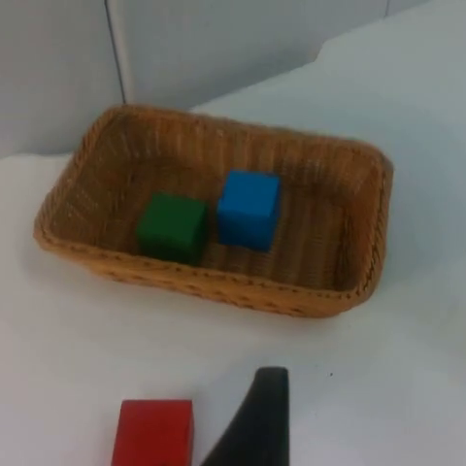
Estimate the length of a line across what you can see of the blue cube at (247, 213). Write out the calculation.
True span ≈ 7.0 cm
Opposite edges: (241, 246), (255, 173)
Span in the image = sqrt((255 - 241)^2 + (246 - 173)^2) = 74 px
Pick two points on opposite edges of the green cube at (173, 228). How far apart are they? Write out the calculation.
True span ≈ 6.4 cm
Opposite edges: (138, 222), (207, 234)
Span in the image = sqrt((207 - 138)^2 + (234 - 222)^2) = 70 px
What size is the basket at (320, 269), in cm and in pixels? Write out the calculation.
True span ≈ 29.4 cm
Opposite edges: (58, 181), (385, 239)
Span in the image = sqrt((385 - 58)^2 + (239 - 181)^2) = 332 px
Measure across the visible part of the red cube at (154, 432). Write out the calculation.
True span ≈ 5.1 cm
Opposite edges: (116, 432), (192, 432)
Span in the image = 192 - 116 = 76 px
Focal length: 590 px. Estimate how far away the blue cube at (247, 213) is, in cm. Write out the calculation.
Distance from the camera = focal length * true span / span in the image = 590 * 7.0 / 74 = 55.8 cm
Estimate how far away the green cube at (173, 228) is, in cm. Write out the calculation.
Distance from the camera = focal length * true span / span in the image = 590 * 6.4 / 70 = 53.9 cm
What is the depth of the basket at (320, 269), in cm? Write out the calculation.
Distance from the camera = focal length * true span / span in the image = 590 * 29.4 / 332 = 52.2 cm
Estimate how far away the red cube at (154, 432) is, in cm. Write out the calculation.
Distance from the camera = focal length * true span / span in the image = 590 * 5.1 / 76 = 39.6 cm
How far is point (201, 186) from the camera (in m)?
0.614
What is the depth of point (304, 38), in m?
0.783
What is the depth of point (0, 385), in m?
0.481
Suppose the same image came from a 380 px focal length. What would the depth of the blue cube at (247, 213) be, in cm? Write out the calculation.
Distance from the camera = focal length * true span / span in the image = 380 * 7.0 / 74 = 35.9 cm
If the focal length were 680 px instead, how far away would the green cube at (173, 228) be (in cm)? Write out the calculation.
Distance from the camera = focal length * true span / span in the image = 680 * 6.4 / 70 = 62.2 cm
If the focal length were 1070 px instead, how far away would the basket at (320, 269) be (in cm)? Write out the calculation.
Distance from the camera = focal length * true span / span in the image = 1070 * 29.4 / 332 = 94.8 cm
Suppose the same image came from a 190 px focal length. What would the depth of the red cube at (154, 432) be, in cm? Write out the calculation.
Distance from the camera = focal length * true span / span in the image = 190 * 5.1 / 76 = 12.7 cm
